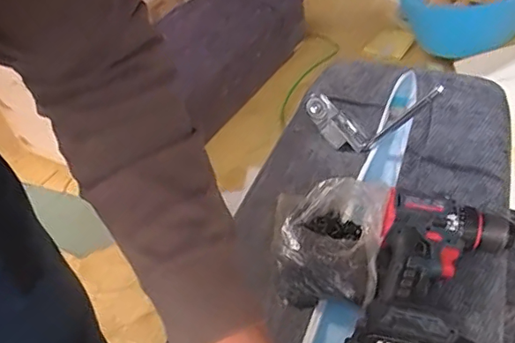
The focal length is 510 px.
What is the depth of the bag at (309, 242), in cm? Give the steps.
Endpoints: (335, 177), (335, 299)
Actual size ≈ 12.7 cm
Apparent size = 299 − 177 = 122 px
Distance from the camera = focal length × actual size / apparent size = 510 × 12.7 / 122 = 53.1 cm
